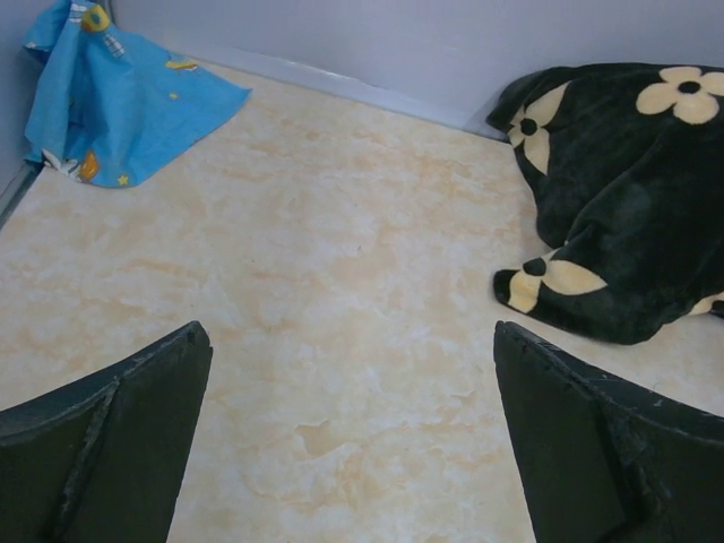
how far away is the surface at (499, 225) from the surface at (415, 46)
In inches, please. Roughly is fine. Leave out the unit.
10

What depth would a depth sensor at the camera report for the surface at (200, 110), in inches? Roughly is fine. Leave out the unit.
23

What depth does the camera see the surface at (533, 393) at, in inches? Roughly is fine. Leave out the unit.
5

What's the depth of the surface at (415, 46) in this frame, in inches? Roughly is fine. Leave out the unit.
25

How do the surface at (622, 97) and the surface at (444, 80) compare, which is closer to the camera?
surface at (622, 97)

